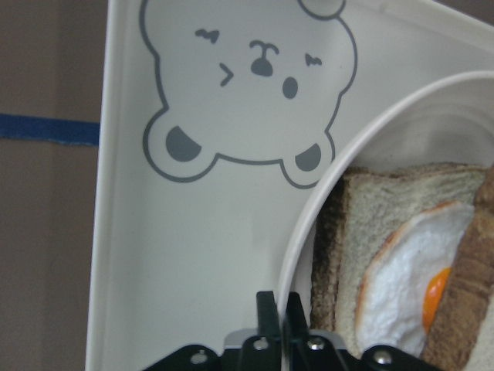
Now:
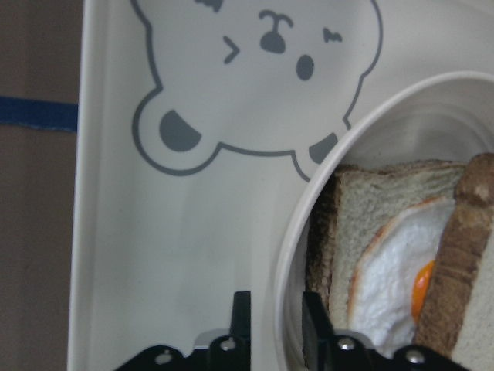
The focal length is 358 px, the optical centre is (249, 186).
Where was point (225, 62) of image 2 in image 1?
[221, 85]
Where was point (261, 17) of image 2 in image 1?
[251, 46]
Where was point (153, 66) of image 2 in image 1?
[161, 90]
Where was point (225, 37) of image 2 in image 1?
[220, 64]
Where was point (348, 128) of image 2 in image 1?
[330, 139]
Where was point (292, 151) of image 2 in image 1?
[280, 160]
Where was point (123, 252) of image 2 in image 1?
[135, 249]
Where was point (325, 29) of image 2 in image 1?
[306, 55]
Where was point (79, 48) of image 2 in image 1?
[99, 76]
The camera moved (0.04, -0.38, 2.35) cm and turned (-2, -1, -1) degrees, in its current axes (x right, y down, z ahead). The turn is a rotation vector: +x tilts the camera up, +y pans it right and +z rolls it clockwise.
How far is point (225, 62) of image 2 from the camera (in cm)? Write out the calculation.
Match in image 1: (221, 85)
Lens distortion: small
Corrected for the turn = (221, 85) rotated by (2, 1, 1) degrees = (229, 71)
Disparity in y = 71 − 62 = 9 px, too small to triangulate
Depth by eye ≈ 14.7 cm
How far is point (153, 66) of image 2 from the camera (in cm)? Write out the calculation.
Match in image 1: (161, 90)
Lens distortion: small
Corrected for the turn = (161, 90) rotated by (2, 1, 1) degrees = (169, 75)
Disparity in x = 169 − 153 = 16 px
Pixels from centre = 169 − 249 = -80 px
Depth = (focal length × move right − pixels from centre × move ahead) ÷ disparity = (358 × 0.04 − (-80) × 2.35) ÷ 16 = (14.32 − (-188)) ÷ 16 = 202.32 ÷ 16 = 12.6 cm
